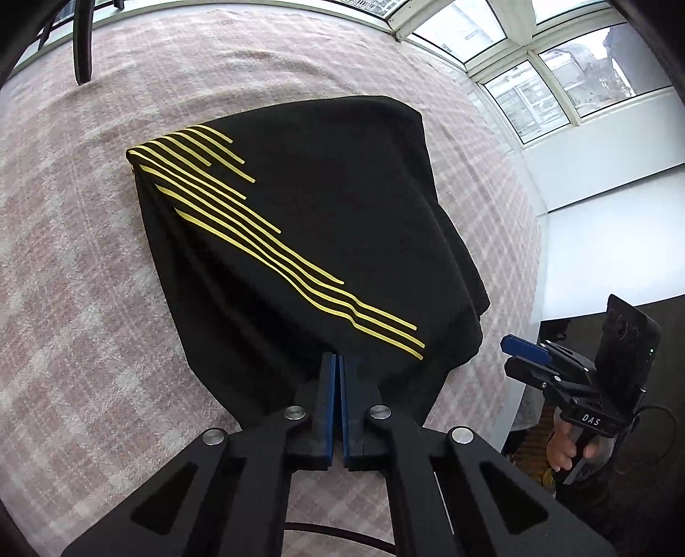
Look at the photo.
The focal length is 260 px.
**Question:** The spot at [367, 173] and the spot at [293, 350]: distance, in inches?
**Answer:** The Euclidean distance from the spot at [367, 173] to the spot at [293, 350] measures 5.3 inches.

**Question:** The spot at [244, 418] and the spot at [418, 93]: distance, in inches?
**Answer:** The Euclidean distance from the spot at [244, 418] to the spot at [418, 93] measures 19.6 inches.

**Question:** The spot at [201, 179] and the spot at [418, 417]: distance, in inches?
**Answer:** The Euclidean distance from the spot at [201, 179] to the spot at [418, 417] measures 8.9 inches.

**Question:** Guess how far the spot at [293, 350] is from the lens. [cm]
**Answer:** The z-distance from the camera to the spot at [293, 350] is 13.4 centimetres.

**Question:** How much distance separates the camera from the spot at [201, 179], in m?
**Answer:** Looking through the camera, the spot at [201, 179] is about 0.121 metres away.

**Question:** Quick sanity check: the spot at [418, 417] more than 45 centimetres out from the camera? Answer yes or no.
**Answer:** No

